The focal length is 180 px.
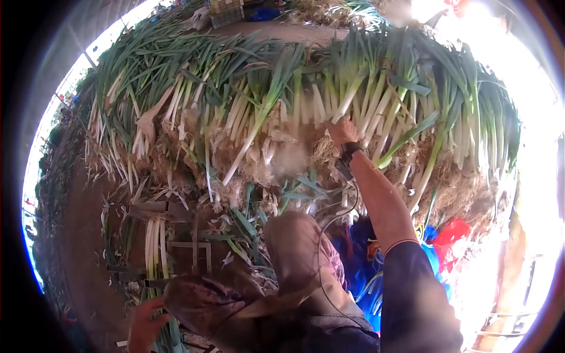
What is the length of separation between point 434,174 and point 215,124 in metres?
0.852

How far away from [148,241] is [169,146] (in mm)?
472

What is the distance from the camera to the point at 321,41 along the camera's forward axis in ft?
4.775

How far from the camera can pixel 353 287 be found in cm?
60.3

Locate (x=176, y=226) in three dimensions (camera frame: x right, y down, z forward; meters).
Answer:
(-0.657, 0.257, 0.818)

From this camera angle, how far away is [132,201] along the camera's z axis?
87.7cm

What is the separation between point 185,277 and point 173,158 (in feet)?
2.051

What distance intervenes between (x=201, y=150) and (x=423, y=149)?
0.863 metres

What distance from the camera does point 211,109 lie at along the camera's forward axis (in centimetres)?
72.0

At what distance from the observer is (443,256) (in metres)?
0.624

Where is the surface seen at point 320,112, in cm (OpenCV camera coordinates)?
(8.8, -23.9, 60.8)

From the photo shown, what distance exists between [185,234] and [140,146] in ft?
1.887

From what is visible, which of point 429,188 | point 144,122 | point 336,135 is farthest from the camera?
point 144,122

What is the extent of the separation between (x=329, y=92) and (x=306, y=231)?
0.540 m

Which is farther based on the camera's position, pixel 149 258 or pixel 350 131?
pixel 149 258

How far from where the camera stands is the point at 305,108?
66.5 cm

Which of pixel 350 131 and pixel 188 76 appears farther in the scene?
pixel 188 76

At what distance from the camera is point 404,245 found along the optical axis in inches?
9.07

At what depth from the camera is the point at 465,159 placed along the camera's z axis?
1.416ft

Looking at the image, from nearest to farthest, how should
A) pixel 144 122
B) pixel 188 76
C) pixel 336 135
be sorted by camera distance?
pixel 336 135 < pixel 144 122 < pixel 188 76

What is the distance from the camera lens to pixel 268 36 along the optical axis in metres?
1.559

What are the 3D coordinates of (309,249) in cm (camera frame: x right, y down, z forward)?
(3.4, 16.3, 39.7)

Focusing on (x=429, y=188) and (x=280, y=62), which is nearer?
(x=429, y=188)
